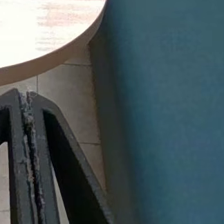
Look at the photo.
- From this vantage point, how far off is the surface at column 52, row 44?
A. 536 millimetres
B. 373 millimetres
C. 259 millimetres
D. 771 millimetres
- B
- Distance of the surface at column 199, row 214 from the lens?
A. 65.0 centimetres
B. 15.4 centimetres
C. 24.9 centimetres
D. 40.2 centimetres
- A
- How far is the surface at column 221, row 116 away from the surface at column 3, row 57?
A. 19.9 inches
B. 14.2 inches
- A
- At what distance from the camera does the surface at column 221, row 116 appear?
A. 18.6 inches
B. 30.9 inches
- B
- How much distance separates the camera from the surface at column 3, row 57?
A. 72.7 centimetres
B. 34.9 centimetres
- B
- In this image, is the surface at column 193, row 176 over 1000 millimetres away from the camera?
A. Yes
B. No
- B
